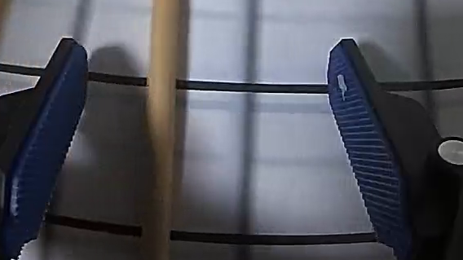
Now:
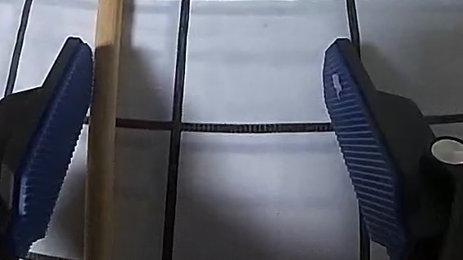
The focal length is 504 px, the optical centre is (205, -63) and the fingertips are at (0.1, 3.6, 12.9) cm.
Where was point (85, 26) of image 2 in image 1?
out of view
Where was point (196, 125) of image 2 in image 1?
[266, 85]
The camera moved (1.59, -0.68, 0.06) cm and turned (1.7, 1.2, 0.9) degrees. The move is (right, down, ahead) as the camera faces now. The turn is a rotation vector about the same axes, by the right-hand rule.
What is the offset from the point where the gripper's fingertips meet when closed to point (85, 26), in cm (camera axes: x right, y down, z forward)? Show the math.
Same point in image 1: out of view, so can't triangulate
Estimated depth ≈ 14.0 cm
Right of the camera = (x - centre x) × depth / focal length = (85 - 205) × 14.0 / 504 = -3.3 cm
Down from the camera = (y - centre y) × depth / focal length = (26 - (-63)) × 14.0 / 504 = 2.5 cm
Offset = (right, down, depth) - fingertips = (-3.3, 2.5, 14.0) - (0.1, 3.6, 12.9) = (-3.4, -1.1, 1.1) cm
Between the fingers? maybe
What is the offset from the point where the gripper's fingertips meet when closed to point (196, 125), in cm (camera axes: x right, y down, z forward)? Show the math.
Same point in image 1: (266, 85)
Lens distortion: large, but it has little effect on this depth
With the camera's turn undone = (266, 85) rotated by (-1.7, -1.2, -0.9) degrees = (258, 100)
Shift in x = 258 - 196 = 62 px
Pixels from centre = 258 - 205 = 53 px
Depth = (focal length × move right - pixels from centre × move ahead) / shift = (504 × 1.59 - 53 × 0.06) / 62 = (801.36 - 3.18) / 62 = 798.18 / 62 = 12.9 cm
Right of the camera ≈ -0.2 cm
Down from the camera ≈ 5.1 cm
Offset = (right, down, depth) - fingertips = (-0.2, 5.1, 12.9) - (0.1, 3.6, 12.9) = (-0.3, 1.5, 0.0) cm
Between the fingers? maybe
